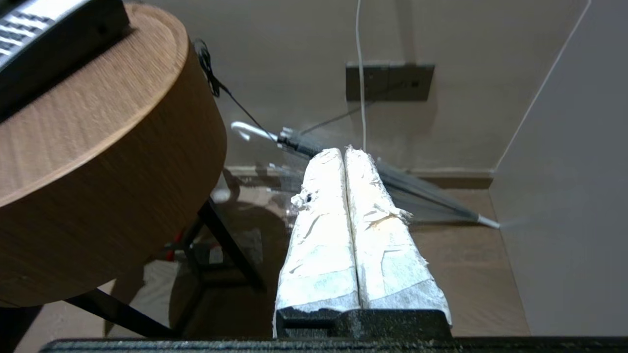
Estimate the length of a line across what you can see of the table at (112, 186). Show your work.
True size ~ 20.6 cm
Opposite edges: (31, 102), (166, 243)
Size in the image = sqrt((166 - 31)**2 + (243 - 102)**2) = 195 px
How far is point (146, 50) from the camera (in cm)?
38.8
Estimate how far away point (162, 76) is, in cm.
34.7
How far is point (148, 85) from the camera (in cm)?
34.0
